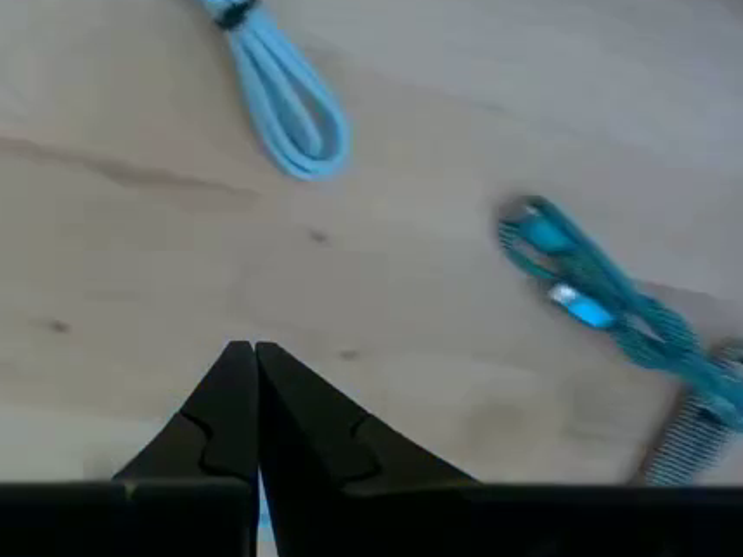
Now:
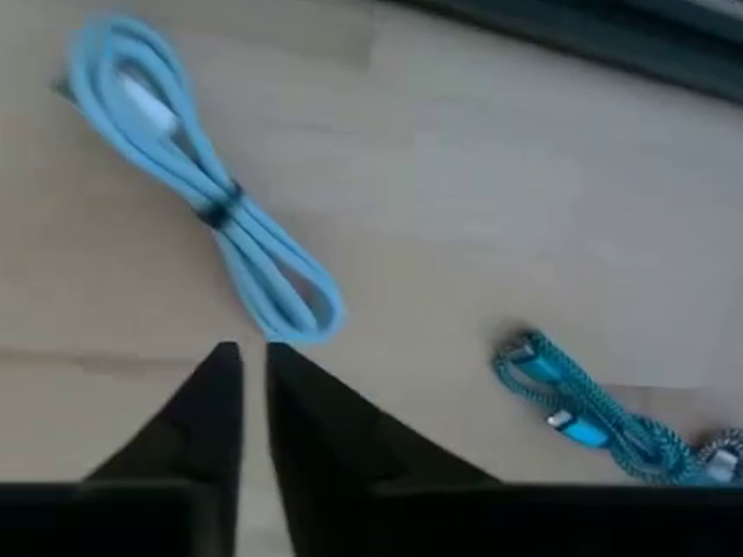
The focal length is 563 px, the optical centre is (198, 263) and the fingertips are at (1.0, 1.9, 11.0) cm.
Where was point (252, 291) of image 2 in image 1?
[263, 108]
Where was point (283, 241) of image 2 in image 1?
[294, 57]
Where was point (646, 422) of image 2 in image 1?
[656, 304]
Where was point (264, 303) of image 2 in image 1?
[274, 121]
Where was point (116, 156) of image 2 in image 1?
out of view
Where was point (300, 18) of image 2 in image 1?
out of view
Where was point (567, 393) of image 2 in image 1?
[573, 267]
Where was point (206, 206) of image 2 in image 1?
[223, 3]
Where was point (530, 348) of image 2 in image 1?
[536, 212]
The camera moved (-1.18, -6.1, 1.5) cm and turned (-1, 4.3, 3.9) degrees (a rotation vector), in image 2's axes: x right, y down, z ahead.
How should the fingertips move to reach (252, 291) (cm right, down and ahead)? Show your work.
In image 1: (263, 108)
Lens distortion: small
With the camera's turn undone = (263, 108) rotated by (1, -4.3, -3.9) degrees = (210, 96)
Shift in y = 96 − 291 = -195 px
Pixels from centre = 96 − 263 = -167 px
Depth = (focal length × move down − pixels from centre × move ahead) ÷ shift = (563 × (-6.1) − (-167) × 1.5) ÷ (-195) = (-3434.3 − (-250.5)) ÷ (-195) = -3183.8 ÷ (-195) = 16.3 cm
Right of the camera = (x − centre x) × depth ÷ focal length = (252 − 198) × 16.3 ÷ 563 = 1.6 cm
Down from the camera = (y − centre y) × depth ÷ focal length = (291 − 263) × 16.3 ÷ 563 = 0.8 cm
Offset = (right, down, depth) − fingertips = (1.6, 0.8, 16.3) − (1.0, 1.9, 11.0) = (0.6, -1.1, 5.3) cm
Between the fingers? no
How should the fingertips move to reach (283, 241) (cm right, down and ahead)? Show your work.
In image 1: (294, 57)
Lens distortion: small
With the camera's turn undone = (294, 57) rotated by (1, -4.3, -3.9) degrees = (237, 43)
Shift in y = 43 − 241 = -198 px
Pixels from centre = 43 − 263 = -220 px
Depth = (focal length × move down − pixels from centre × move ahead) ÷ shift = (563 × (-6.1) − (-220) × 1.5) ÷ (-198) = (-3434.3 − (-330)) ÷ (-198) = -3104.3 ÷ (-198) = 15.7 cm
Right of the camera = (x − centre x) × depth ÷ focal length = (283 − 198) × 15.7 ÷ 563 = 2.4 cm
Down from the camera = (y − centre y) × depth ÷ focal length = (241 − 263) × 15.7 ÷ 563 = -0.6 cm
Offset = (right, down, depth) − fingertips = (2.4, -0.6, 15.7) − (1.0, 1.9, 11.0) = (1.4, -2.5, 4.7) cm
Between the fingers? no
